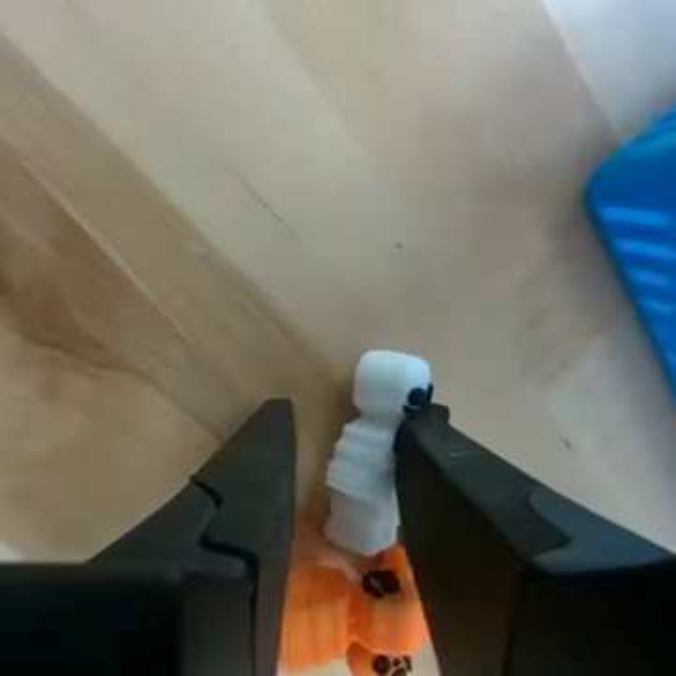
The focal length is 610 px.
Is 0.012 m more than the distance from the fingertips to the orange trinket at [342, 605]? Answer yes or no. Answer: No.
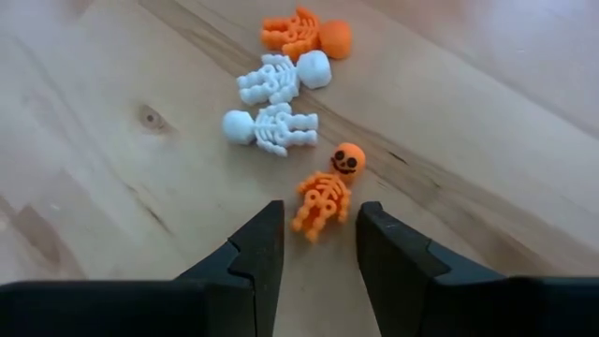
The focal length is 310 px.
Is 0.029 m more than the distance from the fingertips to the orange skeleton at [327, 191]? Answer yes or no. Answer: Yes.
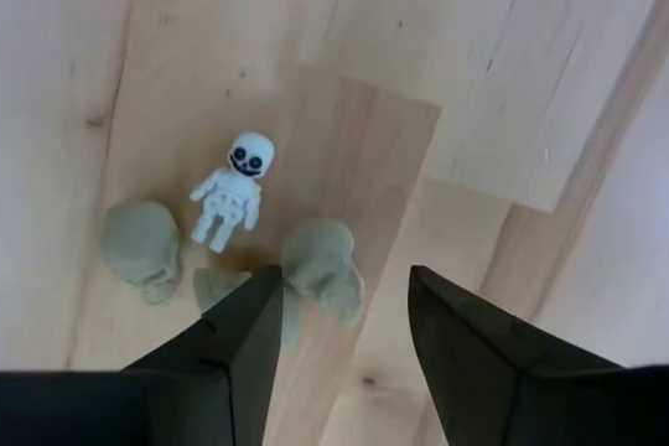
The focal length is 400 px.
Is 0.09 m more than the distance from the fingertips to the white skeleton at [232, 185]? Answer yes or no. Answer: Yes.
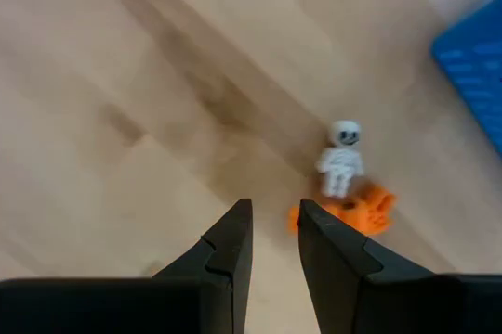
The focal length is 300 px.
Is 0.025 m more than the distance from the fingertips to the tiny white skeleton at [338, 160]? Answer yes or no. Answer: No.
